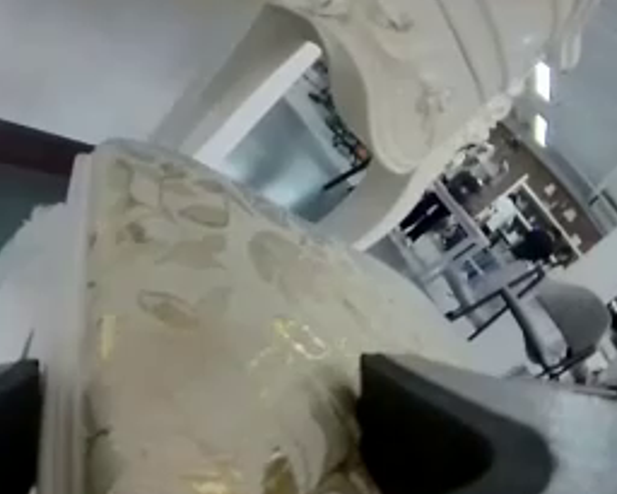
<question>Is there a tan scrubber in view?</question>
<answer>No.</answer>
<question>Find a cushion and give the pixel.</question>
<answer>(201,483)</answer>
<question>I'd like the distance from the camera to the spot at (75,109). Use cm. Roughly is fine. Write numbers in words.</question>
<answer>Fifty-four centimetres.</answer>
